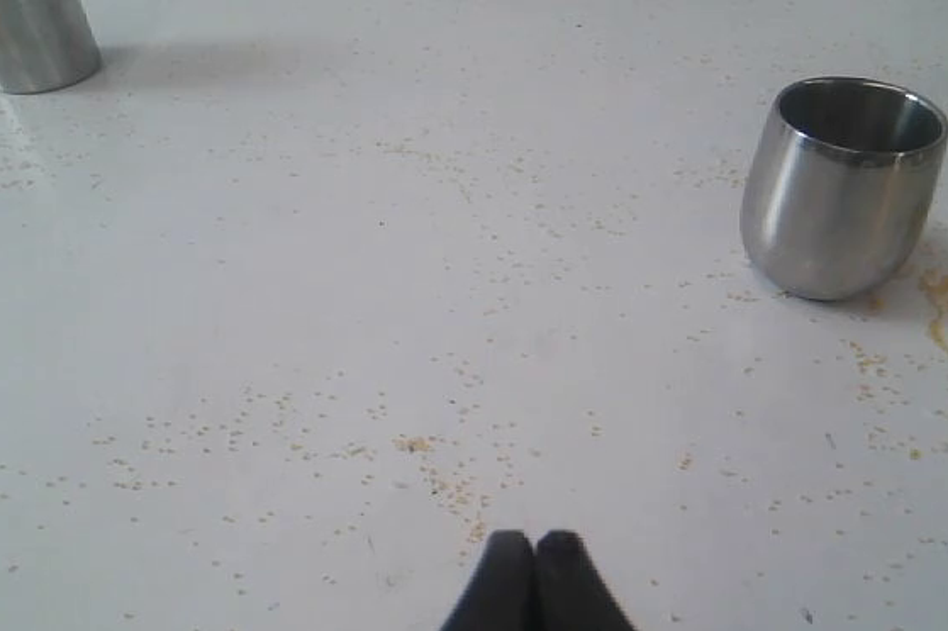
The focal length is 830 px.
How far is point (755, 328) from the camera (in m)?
0.35
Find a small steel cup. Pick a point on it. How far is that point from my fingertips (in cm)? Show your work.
Where the fingertips would meet: at (532, 592), depth ≈ 12.0 cm
Small steel cup: at (843, 189), depth ≈ 32.5 cm
Forward = object depth − fingertip depth = 32.5 − 12.0 = 20.5 cm
Right of the fingertips ≈ 12.3 cm
Down from the fingertips ≈ -10.2 cm
Straight-line distance = √(forward² + right² + down²) = √(20.5² + 12.3² + (-10.2)²) = 26.0 cm
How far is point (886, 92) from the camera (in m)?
0.36
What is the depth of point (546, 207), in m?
0.43
